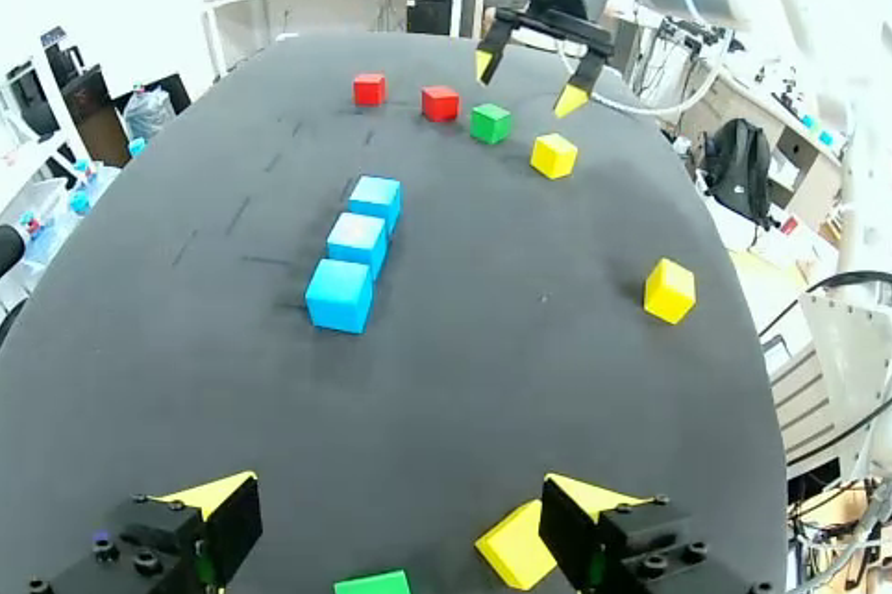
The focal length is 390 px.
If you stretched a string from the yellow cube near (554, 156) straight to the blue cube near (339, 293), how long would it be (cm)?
That's roughly 23.8cm.

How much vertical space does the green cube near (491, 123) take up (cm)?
It stands 3.1cm high.

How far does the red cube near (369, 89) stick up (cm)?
Its top is 3.0cm up.

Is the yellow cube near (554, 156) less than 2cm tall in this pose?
no

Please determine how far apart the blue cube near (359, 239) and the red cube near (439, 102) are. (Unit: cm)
That's roughly 23.0cm.

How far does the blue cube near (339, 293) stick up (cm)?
It stands 3.0cm high.

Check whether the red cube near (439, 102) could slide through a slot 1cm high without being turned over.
no

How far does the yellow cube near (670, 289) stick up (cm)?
It stands 3.1cm high.

